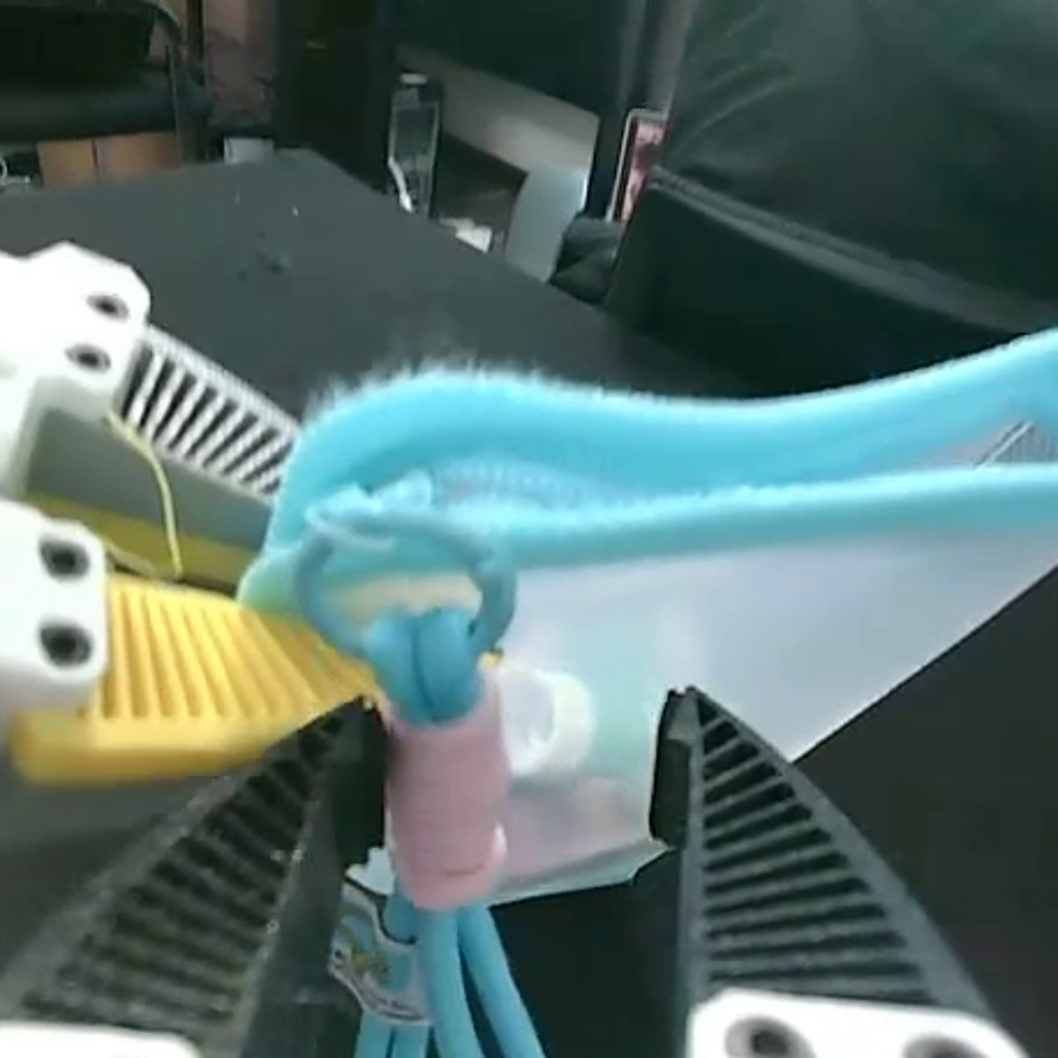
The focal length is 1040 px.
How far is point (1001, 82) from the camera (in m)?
0.50
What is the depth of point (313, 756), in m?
0.12
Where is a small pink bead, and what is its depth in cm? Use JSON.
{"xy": [442, 800], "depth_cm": 13.1}
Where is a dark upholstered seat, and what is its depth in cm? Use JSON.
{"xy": [897, 160], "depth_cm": 53.7}
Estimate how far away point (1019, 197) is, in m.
0.52
